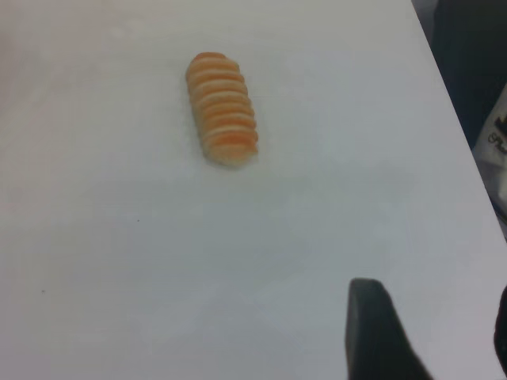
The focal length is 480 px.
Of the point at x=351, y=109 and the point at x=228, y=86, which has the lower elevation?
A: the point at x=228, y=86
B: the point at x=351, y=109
B
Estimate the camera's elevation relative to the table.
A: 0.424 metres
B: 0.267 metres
A
